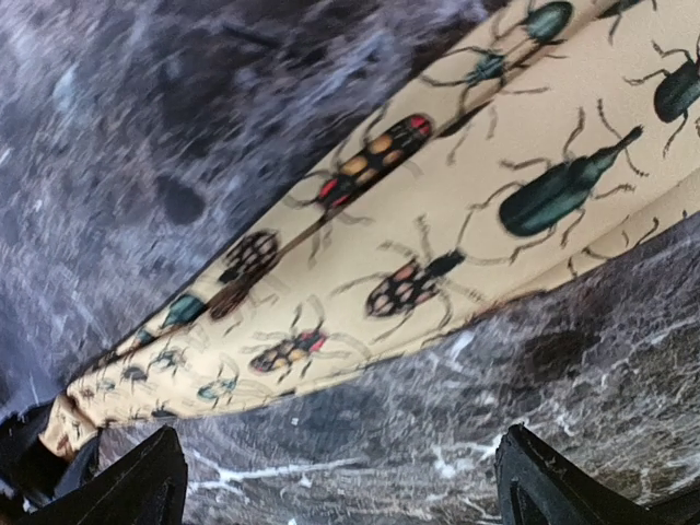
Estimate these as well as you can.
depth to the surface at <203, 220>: 9.8 cm
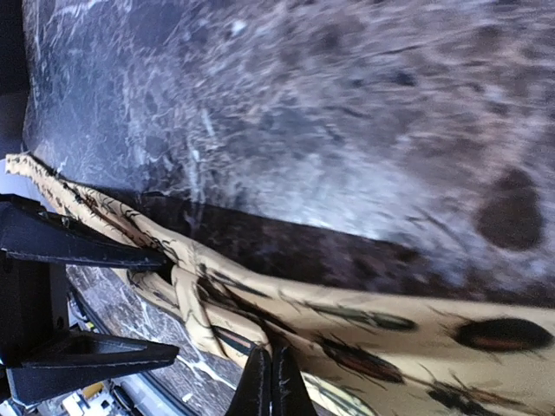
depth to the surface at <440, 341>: 5.4 cm
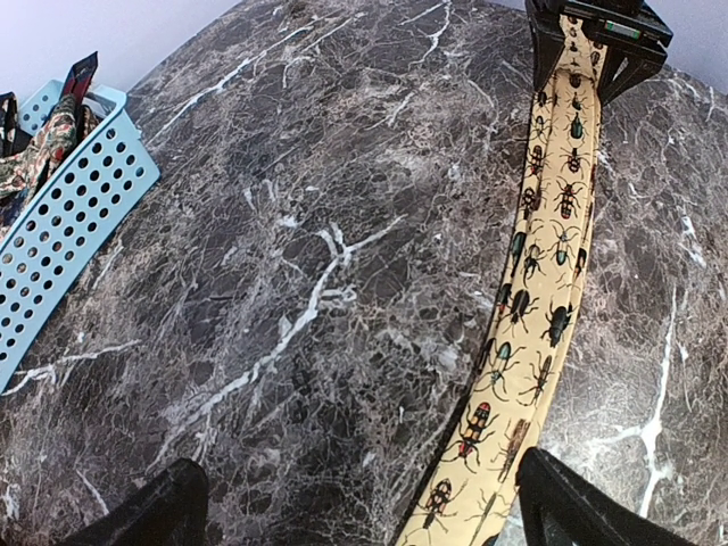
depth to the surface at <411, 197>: 25.8 cm
